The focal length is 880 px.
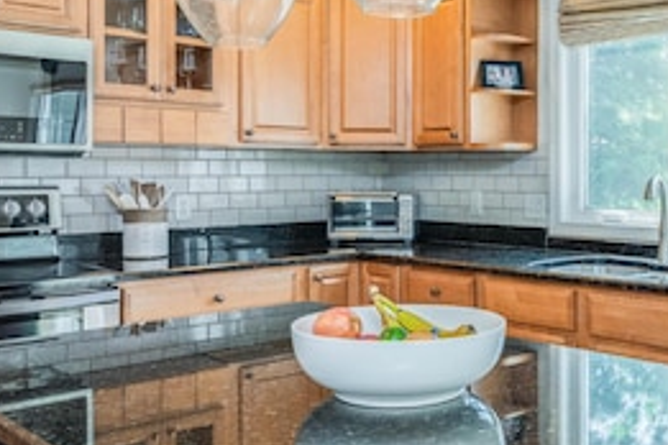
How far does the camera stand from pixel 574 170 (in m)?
3.78

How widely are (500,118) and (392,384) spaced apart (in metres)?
2.83

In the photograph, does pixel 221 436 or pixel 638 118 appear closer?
pixel 221 436

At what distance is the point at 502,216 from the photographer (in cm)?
408

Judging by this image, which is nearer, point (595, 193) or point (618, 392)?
point (618, 392)

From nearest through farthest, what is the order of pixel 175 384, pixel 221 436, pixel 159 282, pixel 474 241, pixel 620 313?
pixel 221 436
pixel 175 384
pixel 620 313
pixel 159 282
pixel 474 241

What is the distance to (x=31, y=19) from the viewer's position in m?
3.38

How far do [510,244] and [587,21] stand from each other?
3.52 ft

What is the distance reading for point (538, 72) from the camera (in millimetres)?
3854

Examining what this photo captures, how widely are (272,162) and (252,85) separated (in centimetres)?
55

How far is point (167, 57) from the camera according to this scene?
3741 mm

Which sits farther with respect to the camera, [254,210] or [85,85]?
[254,210]

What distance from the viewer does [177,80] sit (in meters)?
3.79

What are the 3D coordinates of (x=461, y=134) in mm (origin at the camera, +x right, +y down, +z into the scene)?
(565, -387, 3808)

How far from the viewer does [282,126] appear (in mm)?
4061

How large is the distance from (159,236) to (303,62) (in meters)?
1.07

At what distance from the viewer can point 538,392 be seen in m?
1.41

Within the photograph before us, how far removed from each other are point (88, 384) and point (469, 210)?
114 inches

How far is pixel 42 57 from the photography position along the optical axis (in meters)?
3.36

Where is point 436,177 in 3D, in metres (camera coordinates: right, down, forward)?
(0.53, -0.23, 4.42)

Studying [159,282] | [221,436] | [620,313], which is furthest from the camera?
[159,282]

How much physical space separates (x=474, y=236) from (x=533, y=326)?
1166 millimetres

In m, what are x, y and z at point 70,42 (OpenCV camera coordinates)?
(-0.92, -0.65, 3.41)
